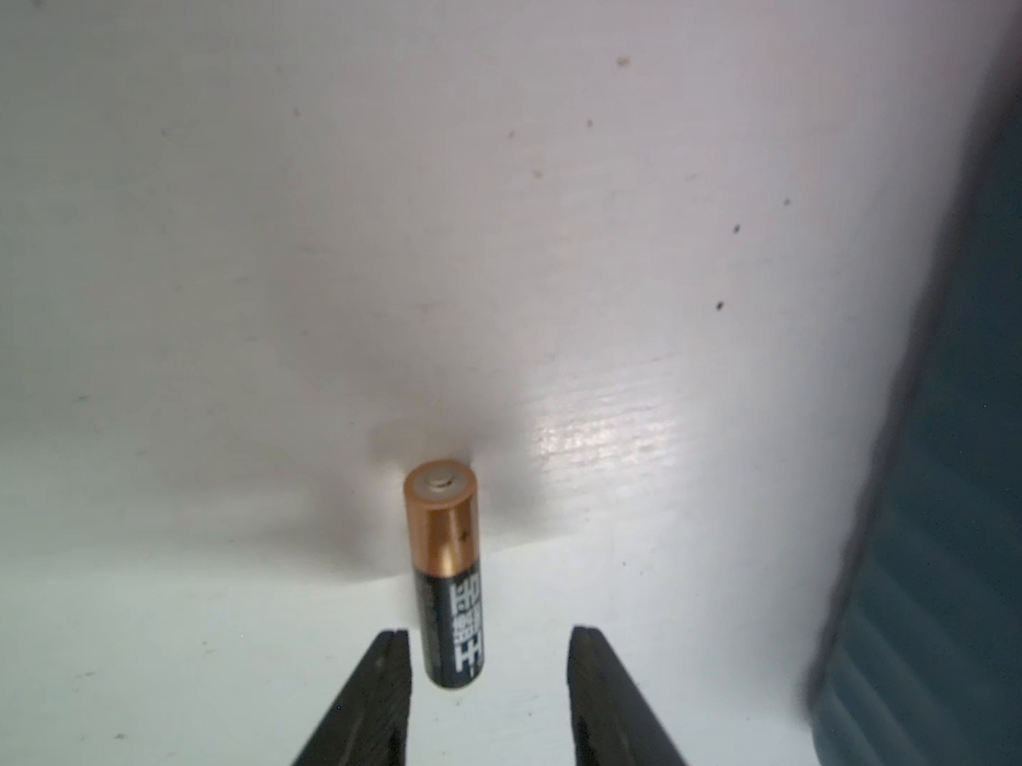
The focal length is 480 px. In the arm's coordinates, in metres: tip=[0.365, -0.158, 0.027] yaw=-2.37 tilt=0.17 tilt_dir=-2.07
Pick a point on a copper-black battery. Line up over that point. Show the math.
Copper-black battery: pixel (446, 552)
Going straight down, the gripper lands at: (490, 621)
Offset right in the picture ≈ -0.009 m
Offset up in the picture ≈ 0.023 m
Picture right, in the arm's axes = (cos(yaw), sin(yaw)) = (cos(-2.37), sin(-2.37)) = (-0.717, -0.697)
Picture up, in the arm's axes = (-sin(yaw), cos(yaw)) = (0.697, -0.717)
Move = offset right × picture right + offset up × picture up = -0.009 × (-0.717, -0.697) + 0.023 × (0.697, -0.717) = (0.022, -0.010) m
New position = tip + move = (0.365, -0.158) + (0.022, -0.010) = (0.387, -0.168) m
Distance to move = √(0.022² + (-0.010)²) = 0.024 m
Lined up before the move (within 0.02 m)? 0.024 ≥ 0.02, so no
